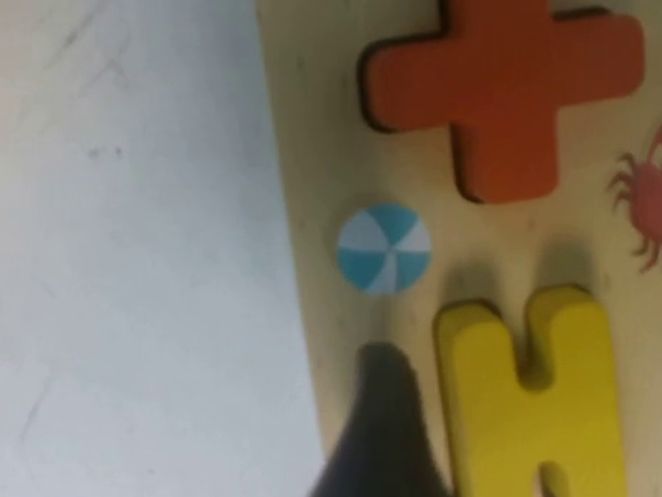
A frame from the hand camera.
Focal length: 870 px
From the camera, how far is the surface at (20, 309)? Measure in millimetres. It's about 124mm away.
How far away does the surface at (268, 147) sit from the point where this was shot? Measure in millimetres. It's about 124mm away.
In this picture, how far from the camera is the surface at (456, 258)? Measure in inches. 4.9in from the camera.
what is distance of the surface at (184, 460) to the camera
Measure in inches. Looks like 5.2in.
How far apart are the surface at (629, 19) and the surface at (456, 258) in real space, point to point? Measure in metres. approx 0.038m
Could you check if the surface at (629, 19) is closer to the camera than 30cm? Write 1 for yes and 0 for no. 1
